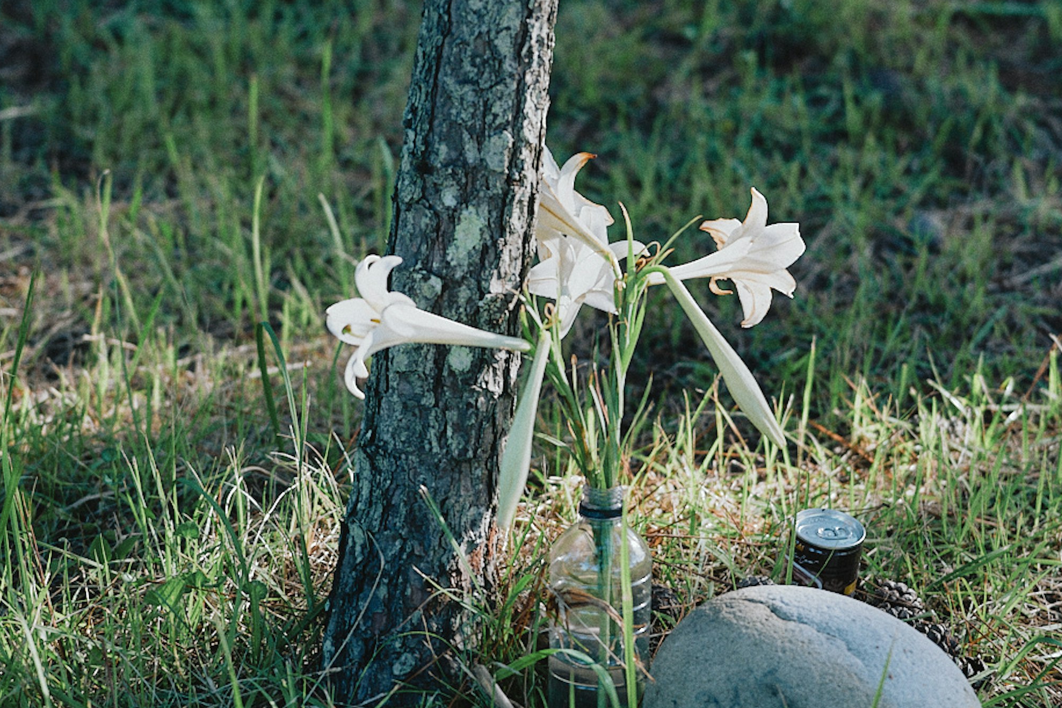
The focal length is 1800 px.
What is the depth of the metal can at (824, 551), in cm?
251.8
